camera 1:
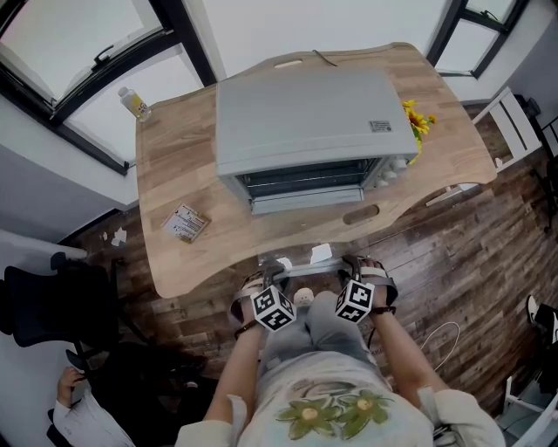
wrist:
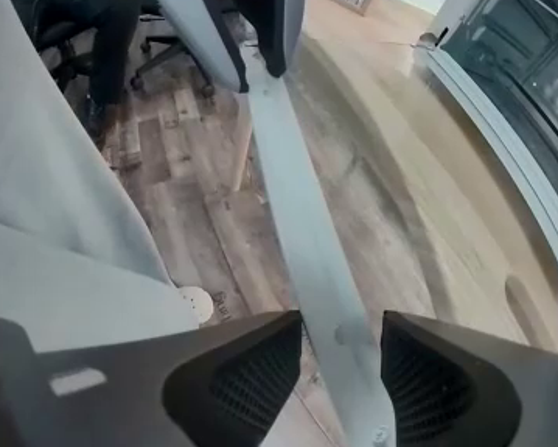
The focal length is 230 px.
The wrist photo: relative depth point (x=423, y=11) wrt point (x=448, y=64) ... 254 mm.
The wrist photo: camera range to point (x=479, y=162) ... 159 mm.
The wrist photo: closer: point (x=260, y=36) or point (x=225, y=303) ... Point (x=260, y=36).
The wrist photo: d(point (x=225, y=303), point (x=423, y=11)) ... 1111 mm.
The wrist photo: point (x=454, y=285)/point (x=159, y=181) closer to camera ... Point (x=454, y=285).
